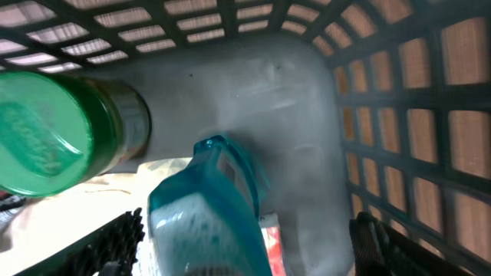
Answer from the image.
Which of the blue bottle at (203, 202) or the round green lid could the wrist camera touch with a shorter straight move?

The blue bottle.

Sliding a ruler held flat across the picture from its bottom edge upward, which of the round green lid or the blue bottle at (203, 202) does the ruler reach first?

The blue bottle.

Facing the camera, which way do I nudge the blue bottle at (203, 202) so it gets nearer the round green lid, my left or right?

Right.

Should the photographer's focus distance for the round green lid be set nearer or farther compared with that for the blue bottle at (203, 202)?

Farther.

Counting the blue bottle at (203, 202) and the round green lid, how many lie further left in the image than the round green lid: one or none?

None.

